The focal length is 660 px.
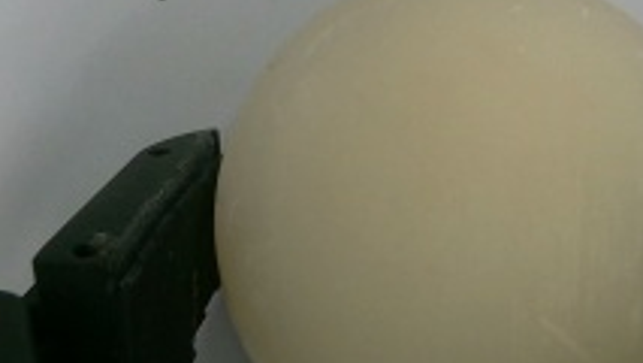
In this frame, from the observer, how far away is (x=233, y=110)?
0.396 feet

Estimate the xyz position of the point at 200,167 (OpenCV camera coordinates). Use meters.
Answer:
(-0.015, -0.002, 0.087)

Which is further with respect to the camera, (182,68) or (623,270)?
(182,68)

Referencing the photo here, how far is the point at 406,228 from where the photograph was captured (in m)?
0.071

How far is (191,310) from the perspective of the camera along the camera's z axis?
83mm

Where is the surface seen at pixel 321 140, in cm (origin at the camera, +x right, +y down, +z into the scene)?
(0.0, -0.5, 7.5)

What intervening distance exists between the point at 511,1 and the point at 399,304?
3.8cm

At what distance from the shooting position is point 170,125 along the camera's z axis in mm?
122

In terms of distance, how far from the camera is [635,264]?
6.9cm

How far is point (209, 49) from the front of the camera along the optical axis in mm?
123

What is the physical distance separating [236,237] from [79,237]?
0.017 m

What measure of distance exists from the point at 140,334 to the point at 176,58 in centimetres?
6.5

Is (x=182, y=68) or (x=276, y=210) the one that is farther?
(x=182, y=68)

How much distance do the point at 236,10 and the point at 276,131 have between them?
0.053 meters

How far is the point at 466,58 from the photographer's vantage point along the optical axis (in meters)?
0.073

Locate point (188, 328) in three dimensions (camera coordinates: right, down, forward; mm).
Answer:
(-16, 17, 83)

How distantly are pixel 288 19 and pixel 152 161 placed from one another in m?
0.046

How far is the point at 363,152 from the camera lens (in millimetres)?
73

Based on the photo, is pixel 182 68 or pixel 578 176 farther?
pixel 182 68

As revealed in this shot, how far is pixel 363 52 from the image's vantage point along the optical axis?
7.6cm

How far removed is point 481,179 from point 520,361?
0.063 feet
